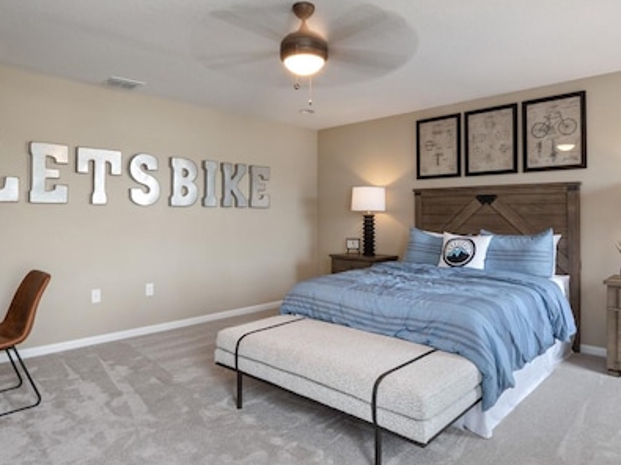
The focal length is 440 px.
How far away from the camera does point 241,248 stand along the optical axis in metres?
5.35

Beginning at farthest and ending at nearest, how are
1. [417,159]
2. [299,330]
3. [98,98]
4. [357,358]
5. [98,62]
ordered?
[417,159] → [98,98] → [98,62] → [299,330] → [357,358]

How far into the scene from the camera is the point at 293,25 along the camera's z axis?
2736 mm

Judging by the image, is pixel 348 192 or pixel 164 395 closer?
pixel 164 395

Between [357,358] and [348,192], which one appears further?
[348,192]

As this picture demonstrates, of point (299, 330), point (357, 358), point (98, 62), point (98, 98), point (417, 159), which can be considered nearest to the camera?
point (357, 358)

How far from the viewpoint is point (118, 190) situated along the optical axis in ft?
14.1

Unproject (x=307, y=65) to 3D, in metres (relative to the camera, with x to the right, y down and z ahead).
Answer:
(-0.02, -1.01, 2.61)

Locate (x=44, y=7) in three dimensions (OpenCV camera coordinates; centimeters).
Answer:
(-155, -132, 255)

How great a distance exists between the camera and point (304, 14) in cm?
252

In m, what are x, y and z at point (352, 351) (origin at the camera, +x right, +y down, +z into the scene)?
(0.23, 0.63, 2.40)

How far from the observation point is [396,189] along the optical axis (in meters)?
5.20

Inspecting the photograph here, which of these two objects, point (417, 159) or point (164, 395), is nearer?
point (164, 395)

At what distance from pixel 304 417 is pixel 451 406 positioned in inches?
37.1

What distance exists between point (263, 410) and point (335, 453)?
0.64 metres

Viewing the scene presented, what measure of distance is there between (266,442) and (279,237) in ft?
11.6

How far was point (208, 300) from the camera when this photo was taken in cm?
505

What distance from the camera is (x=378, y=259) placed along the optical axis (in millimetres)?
4865

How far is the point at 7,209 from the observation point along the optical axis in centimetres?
368

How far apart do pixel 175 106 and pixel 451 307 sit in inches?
140

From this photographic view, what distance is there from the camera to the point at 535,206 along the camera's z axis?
13.3 ft

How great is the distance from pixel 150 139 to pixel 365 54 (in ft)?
7.92

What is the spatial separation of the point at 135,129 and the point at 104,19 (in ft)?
5.73
